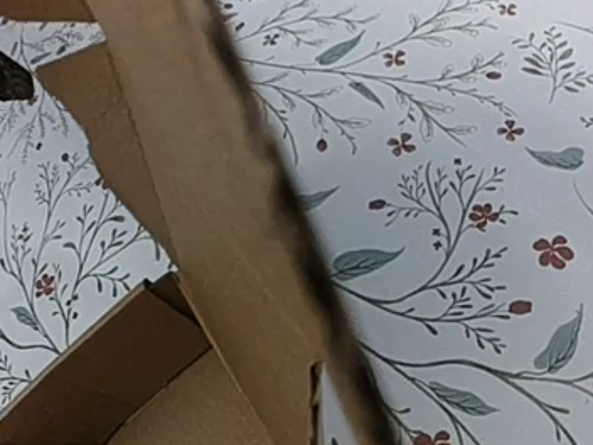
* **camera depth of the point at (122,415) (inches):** 9.5
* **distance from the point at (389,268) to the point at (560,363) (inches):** 3.3
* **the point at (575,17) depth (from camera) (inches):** 11.4
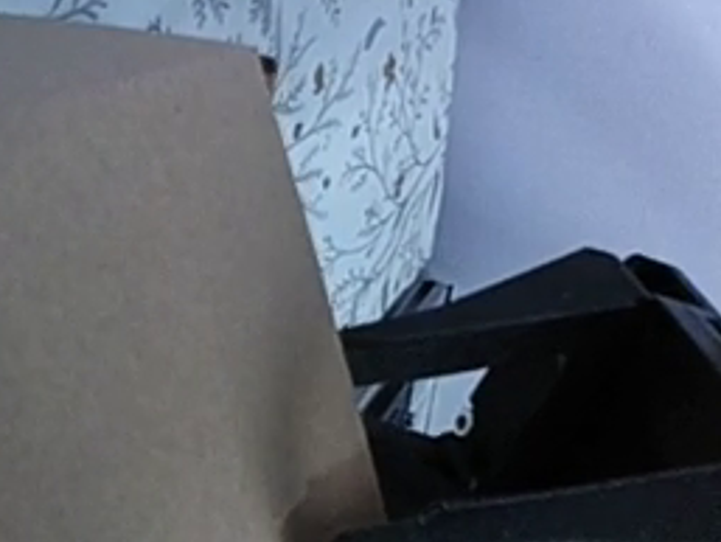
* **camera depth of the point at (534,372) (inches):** 7.3
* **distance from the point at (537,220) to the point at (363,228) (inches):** 8.0
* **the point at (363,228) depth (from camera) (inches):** 18.5
